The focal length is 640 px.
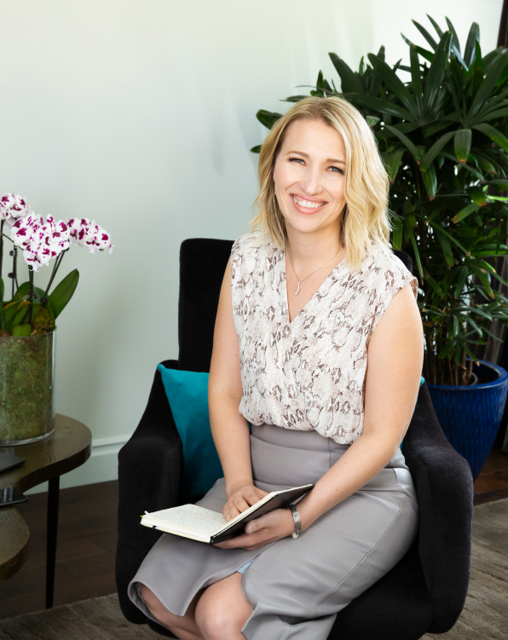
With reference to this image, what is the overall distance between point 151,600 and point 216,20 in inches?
83.4

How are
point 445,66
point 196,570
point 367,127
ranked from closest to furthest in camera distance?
1. point 196,570
2. point 367,127
3. point 445,66

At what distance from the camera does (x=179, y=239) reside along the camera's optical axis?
258 centimetres

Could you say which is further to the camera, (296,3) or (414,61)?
(296,3)

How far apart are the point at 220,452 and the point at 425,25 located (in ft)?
8.16

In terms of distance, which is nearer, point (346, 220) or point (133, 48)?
point (346, 220)

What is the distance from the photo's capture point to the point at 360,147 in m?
1.39

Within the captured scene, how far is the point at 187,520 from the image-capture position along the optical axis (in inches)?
45.9

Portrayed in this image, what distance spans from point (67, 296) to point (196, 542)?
29.0 inches

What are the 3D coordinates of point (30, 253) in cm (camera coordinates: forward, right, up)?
(144, -50, 15)

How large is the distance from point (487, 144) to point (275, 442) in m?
1.49

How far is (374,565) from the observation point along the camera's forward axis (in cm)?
123

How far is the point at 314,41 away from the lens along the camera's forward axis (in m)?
2.73

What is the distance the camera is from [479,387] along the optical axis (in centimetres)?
242

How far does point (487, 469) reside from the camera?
9.86 ft

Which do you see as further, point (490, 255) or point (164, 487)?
point (490, 255)

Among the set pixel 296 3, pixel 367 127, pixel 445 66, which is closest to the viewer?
pixel 367 127

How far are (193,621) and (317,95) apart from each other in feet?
6.56

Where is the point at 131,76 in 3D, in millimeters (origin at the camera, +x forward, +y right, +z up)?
(2342, -449, 894)

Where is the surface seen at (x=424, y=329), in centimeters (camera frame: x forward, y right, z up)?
(254, 68, -4)

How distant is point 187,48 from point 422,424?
1686 millimetres

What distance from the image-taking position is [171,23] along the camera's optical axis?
2381mm

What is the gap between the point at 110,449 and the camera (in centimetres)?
256
